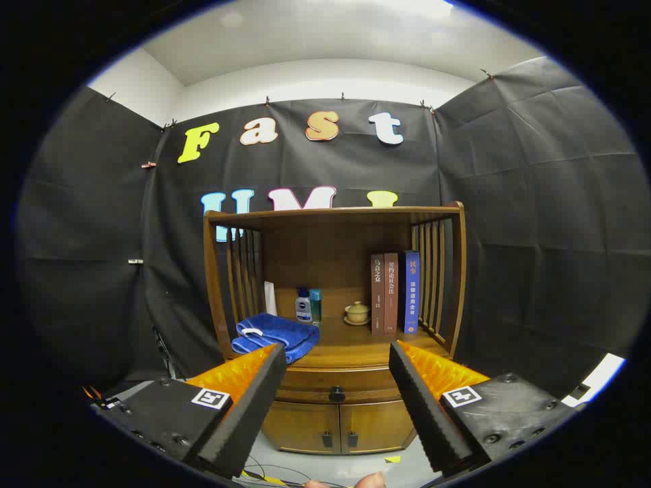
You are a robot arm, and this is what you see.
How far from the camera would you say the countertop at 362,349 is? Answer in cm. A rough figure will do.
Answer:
Depth: 50 centimeters.
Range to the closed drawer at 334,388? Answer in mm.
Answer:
The closed drawer at 334,388 sits about 411 millimeters away.
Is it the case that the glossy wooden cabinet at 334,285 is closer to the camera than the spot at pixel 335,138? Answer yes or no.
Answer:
yes
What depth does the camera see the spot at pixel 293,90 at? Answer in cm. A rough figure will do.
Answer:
122 centimeters, roughly.
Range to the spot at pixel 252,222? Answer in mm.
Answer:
Somewhere near 526 millimeters.
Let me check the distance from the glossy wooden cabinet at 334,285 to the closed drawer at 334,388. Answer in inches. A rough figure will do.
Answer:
17 inches or so.
